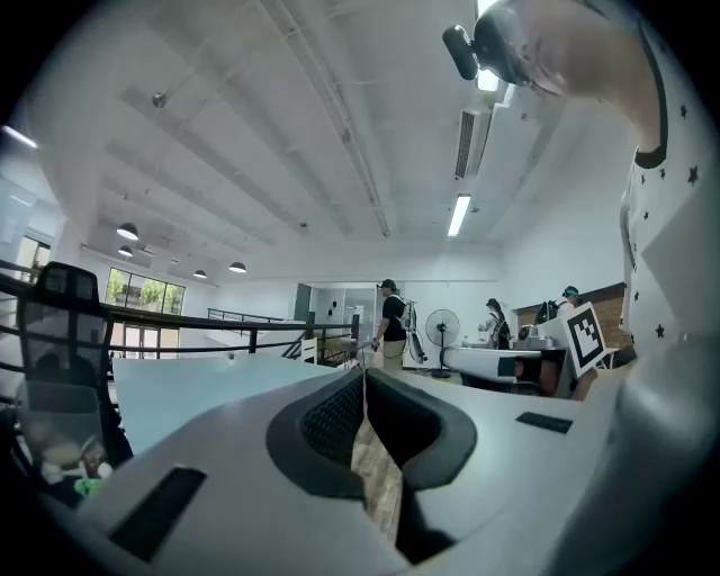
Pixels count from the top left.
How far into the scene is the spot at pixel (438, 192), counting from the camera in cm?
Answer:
Approx. 288 cm
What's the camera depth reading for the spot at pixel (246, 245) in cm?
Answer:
Approx. 545 cm
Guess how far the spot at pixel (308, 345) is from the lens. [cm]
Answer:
Approx. 201 cm
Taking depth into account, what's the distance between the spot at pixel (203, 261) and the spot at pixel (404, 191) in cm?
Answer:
Approx. 767 cm
